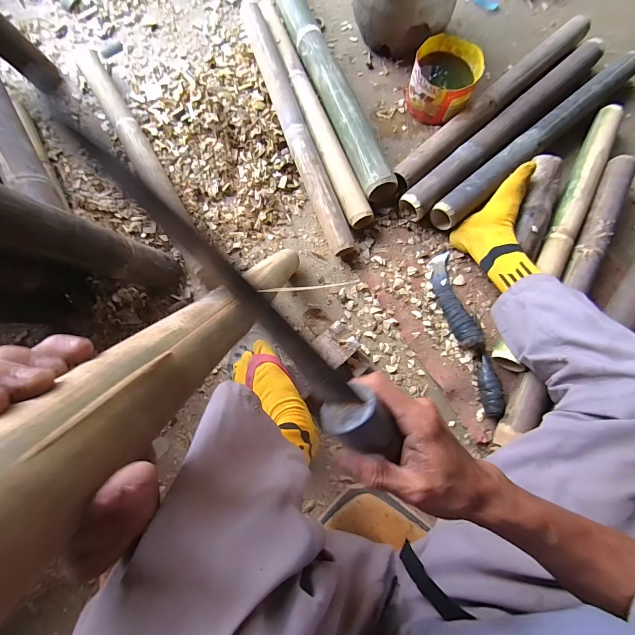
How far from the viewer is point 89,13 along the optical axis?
2.701ft

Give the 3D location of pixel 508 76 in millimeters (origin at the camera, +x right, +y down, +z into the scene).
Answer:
(429, -542, 740)

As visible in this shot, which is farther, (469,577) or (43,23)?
(43,23)

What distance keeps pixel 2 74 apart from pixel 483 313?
1.202m

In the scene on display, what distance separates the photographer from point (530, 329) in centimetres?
51.9

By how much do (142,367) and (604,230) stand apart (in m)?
0.821

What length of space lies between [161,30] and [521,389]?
3.803 feet

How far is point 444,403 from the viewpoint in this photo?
62.8cm

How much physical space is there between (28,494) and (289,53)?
92.4 centimetres

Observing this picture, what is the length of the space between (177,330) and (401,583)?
382mm

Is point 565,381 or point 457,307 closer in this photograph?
point 565,381

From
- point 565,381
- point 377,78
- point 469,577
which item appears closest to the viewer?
point 469,577

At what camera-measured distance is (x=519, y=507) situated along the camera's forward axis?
0.236m

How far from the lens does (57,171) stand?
725 millimetres

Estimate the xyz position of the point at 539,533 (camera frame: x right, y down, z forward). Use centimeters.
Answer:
(15.9, 15.4, 23.5)

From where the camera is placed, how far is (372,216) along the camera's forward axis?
2.262ft

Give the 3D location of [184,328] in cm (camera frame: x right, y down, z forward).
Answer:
(-9.1, 0.7, 22.4)

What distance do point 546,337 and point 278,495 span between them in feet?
1.535

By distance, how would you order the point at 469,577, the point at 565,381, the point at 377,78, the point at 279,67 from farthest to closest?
the point at 377,78
the point at 279,67
the point at 565,381
the point at 469,577

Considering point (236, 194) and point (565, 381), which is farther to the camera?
point (236, 194)

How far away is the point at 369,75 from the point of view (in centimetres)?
81.1

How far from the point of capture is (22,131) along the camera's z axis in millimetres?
500

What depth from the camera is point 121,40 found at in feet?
2.668
